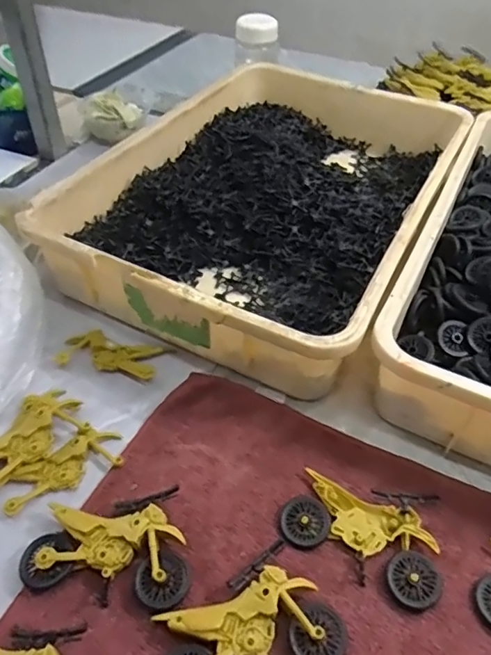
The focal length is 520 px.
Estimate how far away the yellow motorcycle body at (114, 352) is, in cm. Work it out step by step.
Edges: (56, 355), (155, 373)
True span ~ 9.8 cm
Apparent span = sqrt((155 - 56)**2 + (373 - 355)**2) = 101 px
Depth = focal length * true span / apparent span = 520 * 9.8 / 101 = 50.5 cm
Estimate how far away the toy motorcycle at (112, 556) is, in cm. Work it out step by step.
Edges: (19, 567), (187, 567)
True span ~ 12.0 cm
Apparent span = 187 - 19 = 168 px
Depth = focal length * true span / apparent span = 520 * 12.0 / 168 = 37.1 cm
